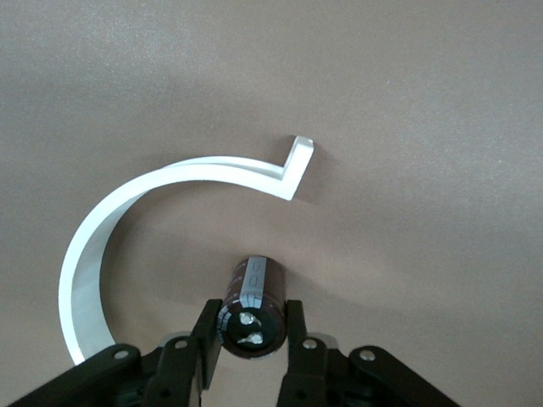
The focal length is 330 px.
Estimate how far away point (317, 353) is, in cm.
11.3
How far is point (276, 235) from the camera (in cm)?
17.0
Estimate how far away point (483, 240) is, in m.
0.16
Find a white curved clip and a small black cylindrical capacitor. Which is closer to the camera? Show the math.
White curved clip: pixel (86, 330), depth: about 17.1 cm
Small black cylindrical capacitor: pixel (251, 321), depth: about 13.1 cm
Comparison: 13.1 < 17.1
Answer: small black cylindrical capacitor
